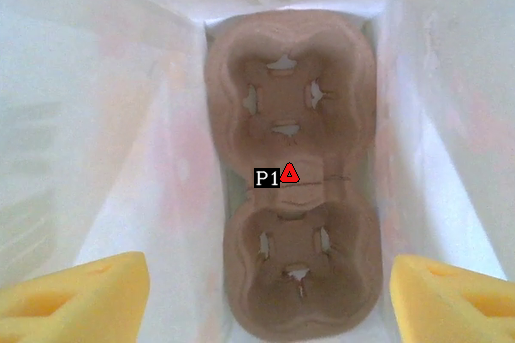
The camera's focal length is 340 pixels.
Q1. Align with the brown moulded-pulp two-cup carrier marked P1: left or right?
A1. Right

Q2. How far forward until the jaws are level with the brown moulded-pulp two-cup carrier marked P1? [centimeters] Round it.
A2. 12 cm

